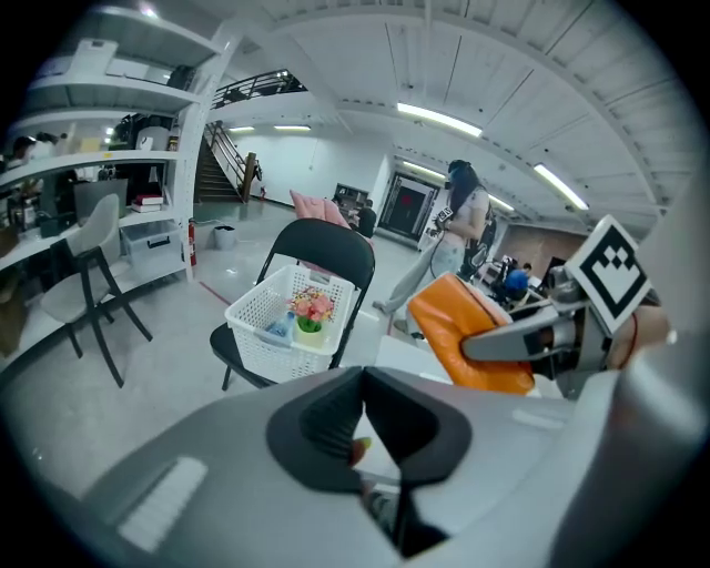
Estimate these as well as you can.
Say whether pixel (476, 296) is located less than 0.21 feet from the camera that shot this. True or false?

false

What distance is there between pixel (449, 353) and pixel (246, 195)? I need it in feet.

16

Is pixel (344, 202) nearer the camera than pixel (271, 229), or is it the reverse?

pixel (271, 229)

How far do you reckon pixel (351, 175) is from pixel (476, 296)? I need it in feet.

15

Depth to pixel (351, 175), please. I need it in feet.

12

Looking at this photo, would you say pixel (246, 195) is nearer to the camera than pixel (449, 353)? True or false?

false

